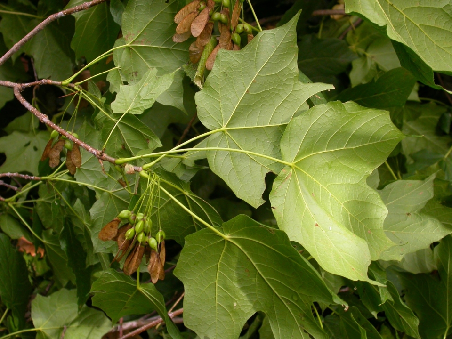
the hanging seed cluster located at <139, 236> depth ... 29.2 cm
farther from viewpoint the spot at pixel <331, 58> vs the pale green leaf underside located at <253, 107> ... the spot at pixel <331, 58>
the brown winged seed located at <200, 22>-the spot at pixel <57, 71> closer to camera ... the brown winged seed located at <200, 22>
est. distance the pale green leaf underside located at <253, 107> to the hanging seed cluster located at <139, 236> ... 10.8 cm
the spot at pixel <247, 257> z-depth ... 30.5 cm
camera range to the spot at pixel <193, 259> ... 30.9 cm
